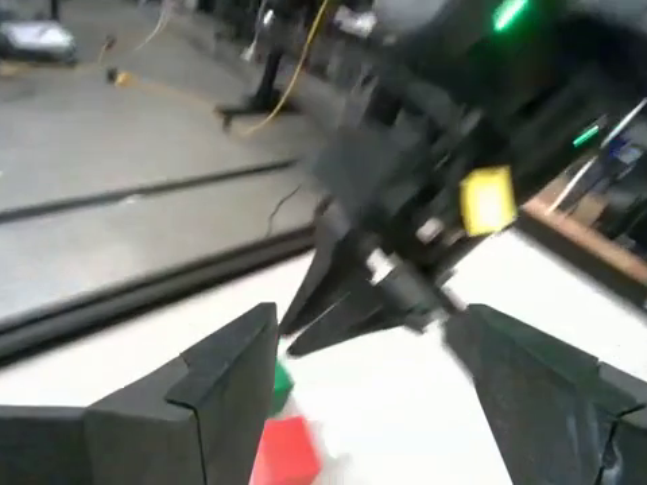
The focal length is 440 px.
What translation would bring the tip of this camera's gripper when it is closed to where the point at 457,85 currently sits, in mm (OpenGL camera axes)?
(48, 87, -77)

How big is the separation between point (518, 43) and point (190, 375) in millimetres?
176

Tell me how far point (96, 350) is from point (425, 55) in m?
0.247

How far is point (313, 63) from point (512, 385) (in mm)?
3681

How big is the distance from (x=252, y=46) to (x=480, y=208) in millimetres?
3762

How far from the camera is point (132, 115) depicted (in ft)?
7.666

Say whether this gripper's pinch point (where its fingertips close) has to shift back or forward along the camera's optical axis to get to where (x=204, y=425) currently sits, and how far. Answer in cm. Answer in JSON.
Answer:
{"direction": "back", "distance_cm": 4.8}

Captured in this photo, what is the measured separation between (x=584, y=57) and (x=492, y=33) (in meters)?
0.043

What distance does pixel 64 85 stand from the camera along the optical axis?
236.5cm

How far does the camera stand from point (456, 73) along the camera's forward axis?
18.3 cm

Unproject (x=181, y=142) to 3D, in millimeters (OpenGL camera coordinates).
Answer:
(-742, 523, -2270)

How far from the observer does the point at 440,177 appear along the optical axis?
0.183 metres

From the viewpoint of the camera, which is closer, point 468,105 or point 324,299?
point 468,105

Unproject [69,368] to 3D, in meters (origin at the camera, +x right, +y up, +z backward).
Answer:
(-0.148, -0.074, -0.251)

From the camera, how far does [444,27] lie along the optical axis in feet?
0.573

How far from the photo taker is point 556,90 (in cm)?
19.1

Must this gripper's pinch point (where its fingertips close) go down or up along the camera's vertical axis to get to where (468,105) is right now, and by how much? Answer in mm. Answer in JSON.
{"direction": "up", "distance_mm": 80}

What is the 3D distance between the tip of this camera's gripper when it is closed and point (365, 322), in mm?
132

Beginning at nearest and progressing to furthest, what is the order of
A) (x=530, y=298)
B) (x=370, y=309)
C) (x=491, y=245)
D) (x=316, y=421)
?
(x=370, y=309) → (x=316, y=421) → (x=530, y=298) → (x=491, y=245)

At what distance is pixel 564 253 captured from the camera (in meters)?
0.584

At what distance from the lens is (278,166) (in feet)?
7.858

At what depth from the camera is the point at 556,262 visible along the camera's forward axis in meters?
0.574

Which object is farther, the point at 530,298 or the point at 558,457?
the point at 530,298

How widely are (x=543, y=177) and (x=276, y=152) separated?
2.372 m

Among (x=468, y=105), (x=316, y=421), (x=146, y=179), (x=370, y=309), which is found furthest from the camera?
(x=146, y=179)

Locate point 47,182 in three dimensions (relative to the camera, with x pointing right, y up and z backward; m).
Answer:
(-1.083, 0.235, -1.696)

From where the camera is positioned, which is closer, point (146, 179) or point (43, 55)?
point (146, 179)
